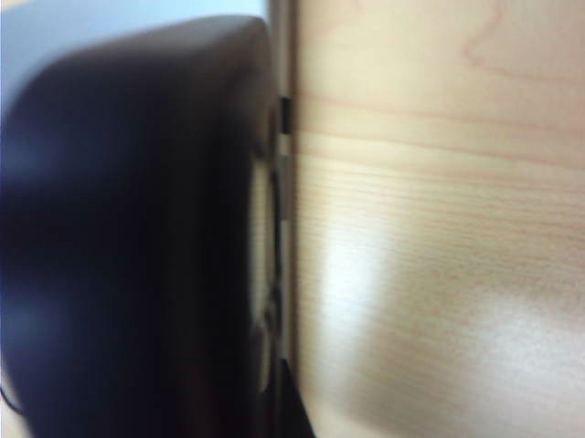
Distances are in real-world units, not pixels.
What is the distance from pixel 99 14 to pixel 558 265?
222 mm

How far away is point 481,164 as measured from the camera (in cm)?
13.1

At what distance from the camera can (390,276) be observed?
15.5 centimetres

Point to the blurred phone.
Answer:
[129, 237]

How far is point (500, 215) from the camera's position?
0.426ft

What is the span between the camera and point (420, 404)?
156 mm

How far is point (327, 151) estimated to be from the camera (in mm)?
162

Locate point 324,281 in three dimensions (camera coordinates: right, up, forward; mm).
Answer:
(11, -27, 172)

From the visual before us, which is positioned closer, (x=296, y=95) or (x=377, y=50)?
(x=377, y=50)

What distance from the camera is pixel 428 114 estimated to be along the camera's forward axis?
13.8 cm

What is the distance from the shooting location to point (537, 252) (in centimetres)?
12.6

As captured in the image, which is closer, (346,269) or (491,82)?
(491,82)

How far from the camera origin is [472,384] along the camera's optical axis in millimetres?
143

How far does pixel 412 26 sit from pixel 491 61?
2.8cm

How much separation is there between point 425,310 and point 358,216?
4.2cm

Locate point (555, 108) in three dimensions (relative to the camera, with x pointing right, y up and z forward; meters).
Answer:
(0.073, 0.031, 0.118)

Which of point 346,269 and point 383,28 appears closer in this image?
point 383,28

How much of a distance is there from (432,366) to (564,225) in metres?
0.066
